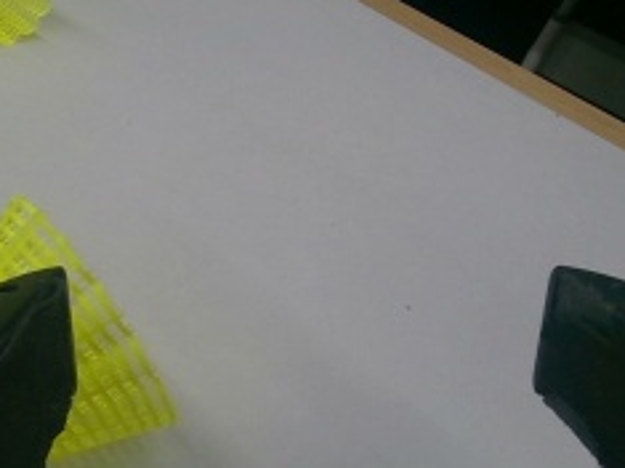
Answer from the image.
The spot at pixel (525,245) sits 26.8 cm from the camera.
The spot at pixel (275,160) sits 25.4 cm from the camera.
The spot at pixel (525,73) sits 46.7 cm from the camera.
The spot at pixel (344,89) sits 32.0 cm from the camera.
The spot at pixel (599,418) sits 8.3 cm from the camera.
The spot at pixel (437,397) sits 19.1 cm from the camera.
